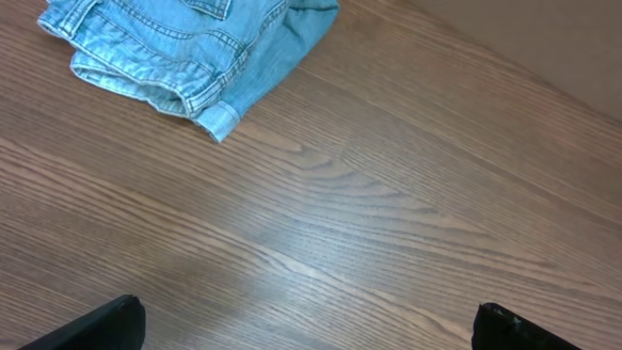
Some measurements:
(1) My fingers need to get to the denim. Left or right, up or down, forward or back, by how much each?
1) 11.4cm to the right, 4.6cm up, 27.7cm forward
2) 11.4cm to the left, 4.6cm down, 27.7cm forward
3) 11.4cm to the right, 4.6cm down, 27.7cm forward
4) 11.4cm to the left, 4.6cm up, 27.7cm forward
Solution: 4)
